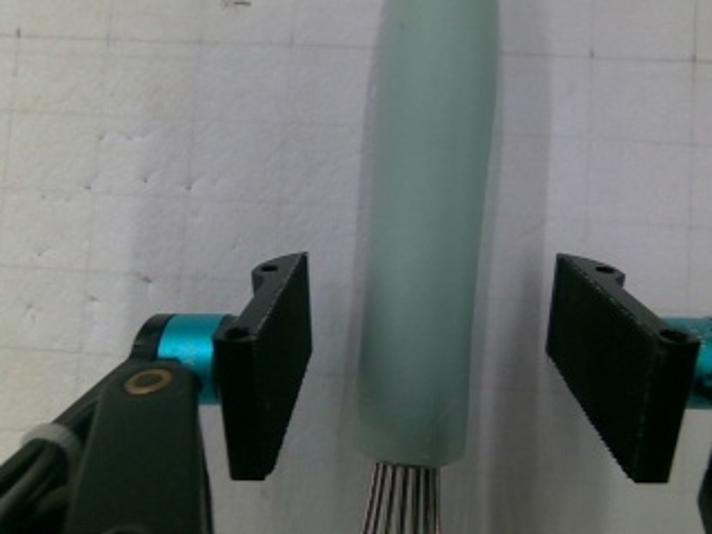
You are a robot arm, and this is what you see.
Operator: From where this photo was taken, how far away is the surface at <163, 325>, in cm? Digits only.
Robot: 8.0
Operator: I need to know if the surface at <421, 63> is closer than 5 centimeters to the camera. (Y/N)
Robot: N
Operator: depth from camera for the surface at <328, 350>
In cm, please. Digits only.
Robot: 11.6
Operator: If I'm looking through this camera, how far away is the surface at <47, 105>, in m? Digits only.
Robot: 0.127
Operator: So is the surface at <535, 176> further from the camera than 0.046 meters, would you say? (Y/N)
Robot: Y
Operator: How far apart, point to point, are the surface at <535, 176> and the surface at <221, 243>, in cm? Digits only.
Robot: 7.7
